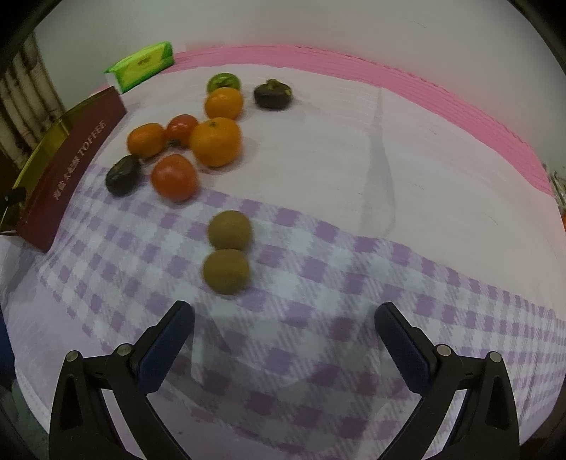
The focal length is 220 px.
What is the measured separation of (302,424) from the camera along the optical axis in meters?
0.083

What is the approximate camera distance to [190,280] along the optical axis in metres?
0.120

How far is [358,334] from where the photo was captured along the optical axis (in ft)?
0.344

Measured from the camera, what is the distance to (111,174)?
132mm

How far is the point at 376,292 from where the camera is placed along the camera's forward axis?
0.115 meters

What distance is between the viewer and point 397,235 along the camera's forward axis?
13.1 centimetres

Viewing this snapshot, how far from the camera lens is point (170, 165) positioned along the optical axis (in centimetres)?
12.4

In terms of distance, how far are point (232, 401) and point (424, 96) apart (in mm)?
430

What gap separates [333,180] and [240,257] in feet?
0.287

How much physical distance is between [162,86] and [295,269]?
359 mm

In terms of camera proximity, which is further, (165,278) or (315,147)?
(315,147)

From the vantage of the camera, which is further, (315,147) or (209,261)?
(315,147)

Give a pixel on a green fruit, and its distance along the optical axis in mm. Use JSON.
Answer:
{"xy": [224, 82], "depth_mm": 176}

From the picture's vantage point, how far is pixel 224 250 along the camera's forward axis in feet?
0.360

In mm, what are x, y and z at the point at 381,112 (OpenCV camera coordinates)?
(110, -144, 197)

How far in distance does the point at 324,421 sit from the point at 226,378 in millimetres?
58

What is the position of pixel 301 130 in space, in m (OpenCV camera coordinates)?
(0.016, -0.097, 0.175)

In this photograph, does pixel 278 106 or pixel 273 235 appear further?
pixel 278 106
